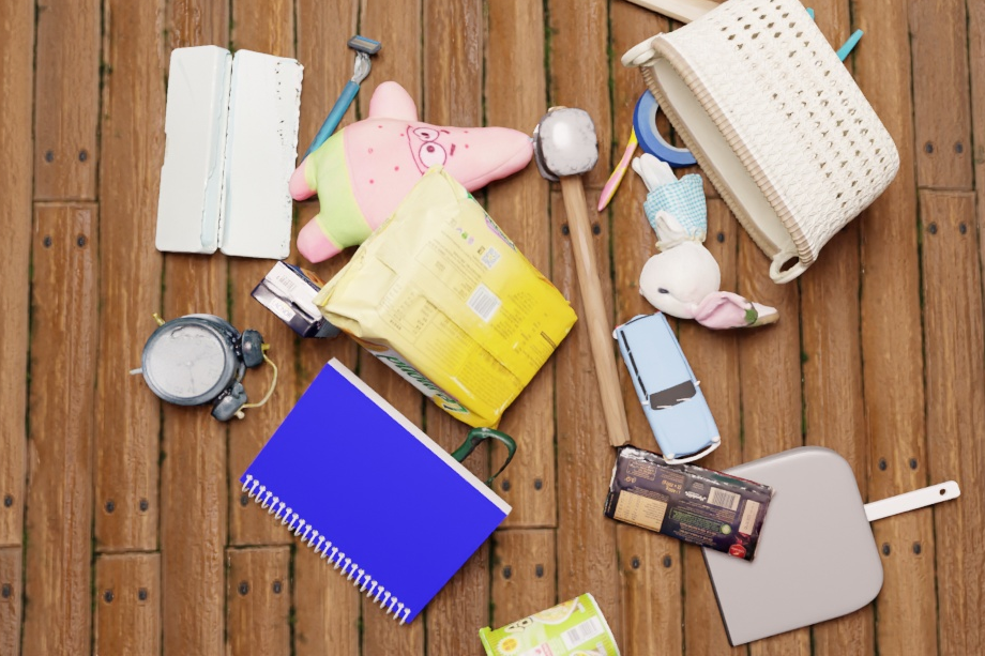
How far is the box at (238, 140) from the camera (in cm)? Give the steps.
Edges: (242, 50), (227, 255)
True size ≈ 19.9 cm
Size in the image = √((242 − 227)² + (255 − 50)²) = 206 px
Focal length ≈ 980 px
Distance from the camera = focal length × true size / size in the image = 980 × 19.9 / 206 = 94.7 cm
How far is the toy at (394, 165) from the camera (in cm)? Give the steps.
Edges: (296, 244), (531, 138)
True size ≈ 24.1 cm
Size in the image = √((531 − 296)² + (244 − 138)²) = 258 px
Distance from the camera = focal length × true size / size in the image = 980 × 24.1 / 258 = 91.5 cm
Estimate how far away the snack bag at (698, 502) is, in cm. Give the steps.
Edges: (611, 479), (762, 525)
True size ≈ 15.2 cm
Size in the image = √((762 − 611)² + (525 − 479)²) = 158 px
Distance from the camera = focal length × true size / size in the image = 980 × 15.2 / 158 = 94.3 cm
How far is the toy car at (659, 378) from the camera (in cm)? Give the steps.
Edges: (636, 315), (697, 460)
True size ≈ 14.8 cm
Size in the image = √((697 − 636)² + (460 − 315)²) = 157 px
Distance from the camera = focal length × true size / size in the image = 980 × 14.8 / 157 = 92.4 cm
